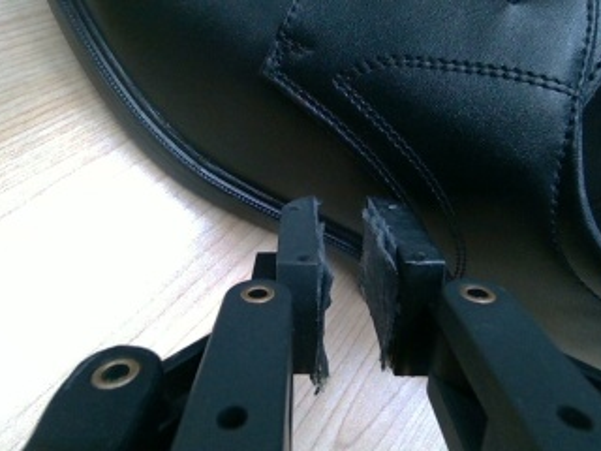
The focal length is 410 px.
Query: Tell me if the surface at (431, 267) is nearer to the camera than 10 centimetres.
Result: Yes
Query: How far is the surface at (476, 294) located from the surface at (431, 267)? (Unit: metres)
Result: About 0.009 metres
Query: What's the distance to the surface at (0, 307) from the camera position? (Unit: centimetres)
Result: About 11.5 centimetres
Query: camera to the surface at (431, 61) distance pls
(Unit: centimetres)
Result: About 9.3 centimetres
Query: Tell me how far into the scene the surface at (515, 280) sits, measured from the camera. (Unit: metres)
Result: About 0.096 metres
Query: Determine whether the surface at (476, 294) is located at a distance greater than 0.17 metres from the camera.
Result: No
